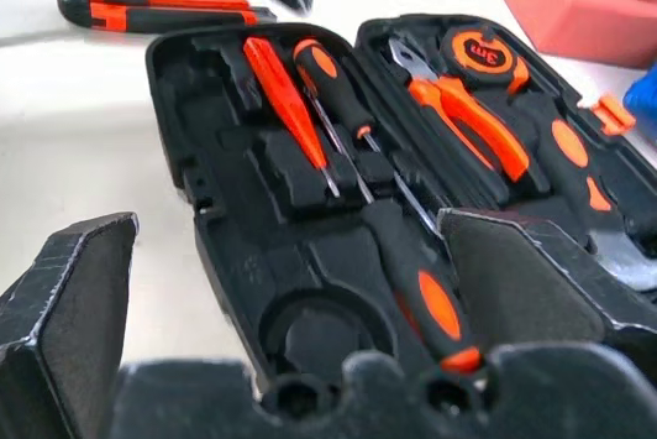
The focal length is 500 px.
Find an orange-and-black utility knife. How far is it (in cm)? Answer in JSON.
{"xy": [115, 10], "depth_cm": 31.8}
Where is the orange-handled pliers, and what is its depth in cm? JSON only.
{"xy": [441, 92], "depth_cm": 30.8}
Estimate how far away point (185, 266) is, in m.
0.23
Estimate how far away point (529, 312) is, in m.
0.07
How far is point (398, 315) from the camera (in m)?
0.21
